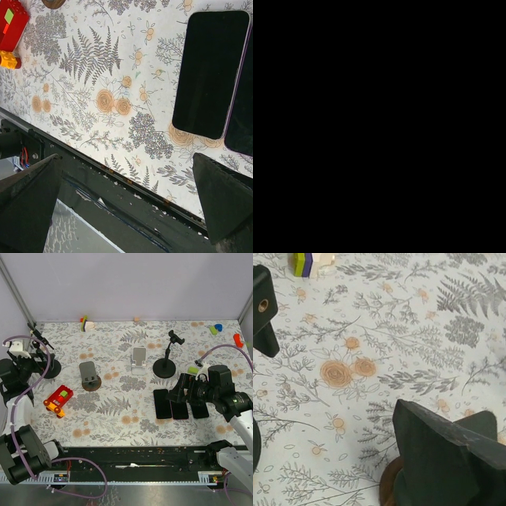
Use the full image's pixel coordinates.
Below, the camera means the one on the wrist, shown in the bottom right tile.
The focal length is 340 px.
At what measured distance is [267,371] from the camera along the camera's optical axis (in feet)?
1.268

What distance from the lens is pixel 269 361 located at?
0.395 metres

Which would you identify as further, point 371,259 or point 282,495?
point 371,259

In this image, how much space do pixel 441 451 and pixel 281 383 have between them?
0.308 metres

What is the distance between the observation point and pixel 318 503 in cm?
33.2

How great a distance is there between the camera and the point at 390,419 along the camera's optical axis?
41.2 cm

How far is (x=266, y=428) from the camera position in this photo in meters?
0.351

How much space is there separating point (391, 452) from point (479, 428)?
0.121m

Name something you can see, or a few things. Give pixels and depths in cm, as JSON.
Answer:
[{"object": "wooden-based stand", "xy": [397, 496], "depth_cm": 35.3}]

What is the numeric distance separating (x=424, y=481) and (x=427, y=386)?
34.0 centimetres

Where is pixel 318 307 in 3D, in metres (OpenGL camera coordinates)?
(-0.085, 0.101, -0.467)

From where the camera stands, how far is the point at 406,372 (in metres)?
0.457

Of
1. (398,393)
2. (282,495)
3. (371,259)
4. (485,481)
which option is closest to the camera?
(485,481)

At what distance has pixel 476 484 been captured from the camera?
8.8 cm

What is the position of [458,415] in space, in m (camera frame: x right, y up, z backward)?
(0.092, -0.043, -0.449)

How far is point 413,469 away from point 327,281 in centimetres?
41.9

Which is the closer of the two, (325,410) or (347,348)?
(325,410)

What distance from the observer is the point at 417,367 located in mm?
469
